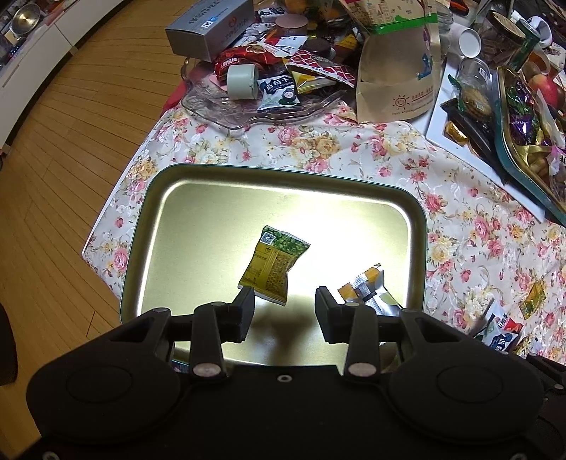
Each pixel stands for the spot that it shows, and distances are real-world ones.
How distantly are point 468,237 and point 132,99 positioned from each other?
1.013 metres

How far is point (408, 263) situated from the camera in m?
0.261

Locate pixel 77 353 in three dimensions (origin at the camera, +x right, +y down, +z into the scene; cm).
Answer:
(-6.1, 3.6, 5.2)

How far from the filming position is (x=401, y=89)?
254 mm

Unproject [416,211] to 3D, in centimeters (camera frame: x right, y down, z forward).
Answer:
(13.7, -2.1, 25.3)

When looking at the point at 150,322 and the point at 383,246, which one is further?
the point at 383,246

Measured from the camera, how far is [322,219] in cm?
27.8

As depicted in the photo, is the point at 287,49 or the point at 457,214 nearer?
the point at 457,214

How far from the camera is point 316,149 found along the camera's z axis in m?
0.286

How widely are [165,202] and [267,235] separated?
0.437ft

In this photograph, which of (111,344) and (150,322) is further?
(150,322)

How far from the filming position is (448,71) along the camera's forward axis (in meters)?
0.304

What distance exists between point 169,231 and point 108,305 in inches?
19.38

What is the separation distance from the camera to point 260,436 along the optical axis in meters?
0.040

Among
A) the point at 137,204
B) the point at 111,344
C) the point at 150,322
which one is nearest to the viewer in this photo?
the point at 111,344

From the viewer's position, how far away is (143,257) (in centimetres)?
26.8

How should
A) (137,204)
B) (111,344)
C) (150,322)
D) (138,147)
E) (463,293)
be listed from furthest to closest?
1. (138,147)
2. (137,204)
3. (463,293)
4. (150,322)
5. (111,344)

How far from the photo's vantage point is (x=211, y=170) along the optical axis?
0.284m

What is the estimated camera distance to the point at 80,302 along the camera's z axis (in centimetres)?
57.9

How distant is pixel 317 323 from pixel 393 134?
9.22 inches

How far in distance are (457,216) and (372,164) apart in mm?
123

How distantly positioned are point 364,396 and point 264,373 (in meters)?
0.026

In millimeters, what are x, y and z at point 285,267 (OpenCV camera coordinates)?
(0, 35, 252)
